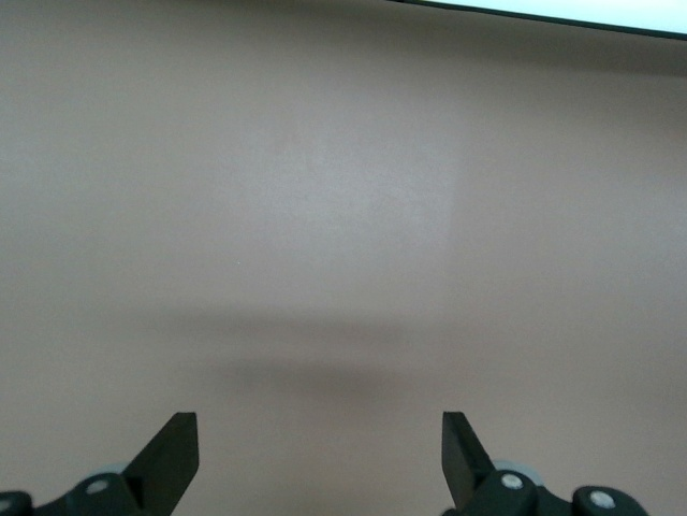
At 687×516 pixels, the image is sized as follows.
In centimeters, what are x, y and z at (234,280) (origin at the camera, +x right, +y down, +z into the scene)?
(-14.6, 2.3, 54.3)

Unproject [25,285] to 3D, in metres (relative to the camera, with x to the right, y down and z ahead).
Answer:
(-0.411, 0.029, 0.526)

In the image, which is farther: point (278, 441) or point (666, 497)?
point (666, 497)

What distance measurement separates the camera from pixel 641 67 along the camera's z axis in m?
0.56

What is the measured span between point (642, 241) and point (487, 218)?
22.5 centimetres

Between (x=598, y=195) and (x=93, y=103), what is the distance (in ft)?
2.22

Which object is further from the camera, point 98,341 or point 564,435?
point 564,435

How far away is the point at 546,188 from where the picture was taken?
0.56 metres

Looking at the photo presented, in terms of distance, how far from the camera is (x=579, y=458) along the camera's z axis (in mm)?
584

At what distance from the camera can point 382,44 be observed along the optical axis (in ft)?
1.77

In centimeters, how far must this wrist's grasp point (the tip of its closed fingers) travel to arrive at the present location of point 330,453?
44.1

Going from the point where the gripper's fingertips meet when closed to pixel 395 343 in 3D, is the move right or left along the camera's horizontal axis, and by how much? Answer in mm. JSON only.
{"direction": "right", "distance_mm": 76}

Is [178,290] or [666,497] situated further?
[666,497]

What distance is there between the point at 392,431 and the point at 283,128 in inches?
16.87

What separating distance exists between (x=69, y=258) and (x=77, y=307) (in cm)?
6.4

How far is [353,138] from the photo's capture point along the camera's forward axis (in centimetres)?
54.5

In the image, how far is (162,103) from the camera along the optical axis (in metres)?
0.53

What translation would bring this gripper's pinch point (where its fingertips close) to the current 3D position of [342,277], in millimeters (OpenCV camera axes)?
(5, -42, 387)

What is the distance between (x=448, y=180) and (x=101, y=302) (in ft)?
1.58

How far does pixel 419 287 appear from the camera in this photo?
1.833ft

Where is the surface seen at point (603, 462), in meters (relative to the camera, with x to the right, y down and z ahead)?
(0.366, 0.285, 0.587)

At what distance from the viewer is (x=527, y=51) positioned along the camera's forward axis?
55.3 cm

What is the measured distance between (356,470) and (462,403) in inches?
6.68

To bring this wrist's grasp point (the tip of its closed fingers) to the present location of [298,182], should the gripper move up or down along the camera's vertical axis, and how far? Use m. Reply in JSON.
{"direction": "up", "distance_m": 0.167}

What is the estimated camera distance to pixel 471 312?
0.56 m
